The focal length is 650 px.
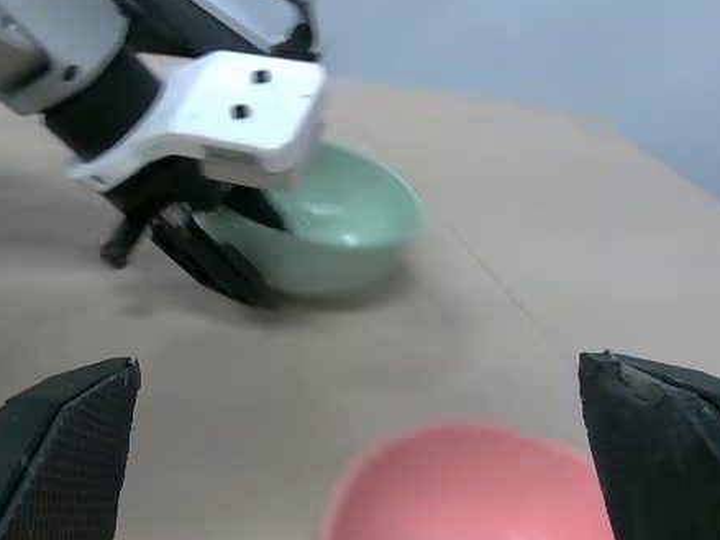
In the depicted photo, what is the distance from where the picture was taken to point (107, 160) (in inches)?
10.57

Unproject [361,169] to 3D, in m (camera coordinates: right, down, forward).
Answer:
(0.000, -0.065, 0.428)

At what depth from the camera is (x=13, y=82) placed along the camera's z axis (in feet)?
0.801

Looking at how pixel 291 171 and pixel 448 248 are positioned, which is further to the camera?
pixel 448 248

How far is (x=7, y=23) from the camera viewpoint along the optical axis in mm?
226

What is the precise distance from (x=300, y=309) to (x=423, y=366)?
2.82 inches

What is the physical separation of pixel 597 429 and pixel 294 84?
20.4cm

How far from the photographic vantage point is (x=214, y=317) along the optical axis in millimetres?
319

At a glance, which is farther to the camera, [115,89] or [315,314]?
[315,314]

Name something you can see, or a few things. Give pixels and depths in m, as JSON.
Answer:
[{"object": "green bowl", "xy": [353, 217], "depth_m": 0.425}]

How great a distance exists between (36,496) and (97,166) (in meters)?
0.233

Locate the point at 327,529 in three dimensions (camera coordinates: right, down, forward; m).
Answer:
(-0.010, 0.083, 0.203)

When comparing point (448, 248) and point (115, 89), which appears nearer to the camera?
point (115, 89)

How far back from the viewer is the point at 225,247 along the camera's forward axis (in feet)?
1.058

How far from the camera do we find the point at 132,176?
0.279m

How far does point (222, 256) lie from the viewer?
1.048 ft

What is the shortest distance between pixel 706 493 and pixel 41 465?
0.071 metres

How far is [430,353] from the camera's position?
1.154ft
